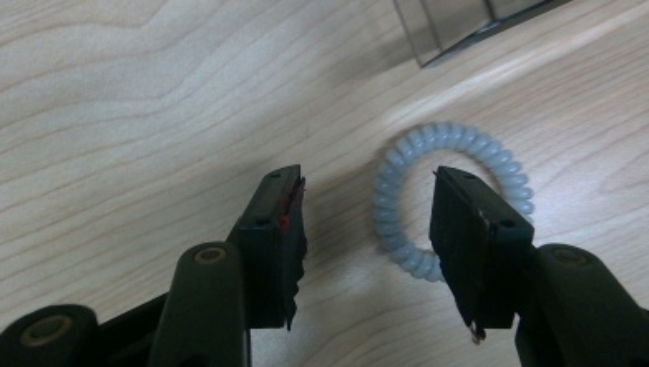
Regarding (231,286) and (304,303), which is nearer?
(231,286)

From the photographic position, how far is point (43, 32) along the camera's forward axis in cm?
12.4

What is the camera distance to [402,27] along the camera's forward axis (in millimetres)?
123

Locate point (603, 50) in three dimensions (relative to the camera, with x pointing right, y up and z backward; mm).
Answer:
(98, 47, -123)

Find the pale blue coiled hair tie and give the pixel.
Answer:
(415, 156)

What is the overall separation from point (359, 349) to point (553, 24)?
13.2 cm

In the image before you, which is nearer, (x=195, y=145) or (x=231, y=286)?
(x=231, y=286)

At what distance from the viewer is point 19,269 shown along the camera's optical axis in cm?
12.6

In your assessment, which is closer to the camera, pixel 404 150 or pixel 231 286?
pixel 231 286

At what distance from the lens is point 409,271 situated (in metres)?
0.123

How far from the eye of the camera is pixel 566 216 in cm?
12.4

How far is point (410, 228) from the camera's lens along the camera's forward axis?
0.124 m

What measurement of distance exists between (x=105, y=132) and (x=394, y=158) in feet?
0.325

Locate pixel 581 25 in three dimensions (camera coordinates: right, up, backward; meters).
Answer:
(0.090, 0.055, -0.122)

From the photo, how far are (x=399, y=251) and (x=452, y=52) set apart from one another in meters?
0.066

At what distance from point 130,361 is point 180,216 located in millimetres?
68

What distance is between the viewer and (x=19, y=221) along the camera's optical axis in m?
0.125

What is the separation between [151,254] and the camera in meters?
0.125
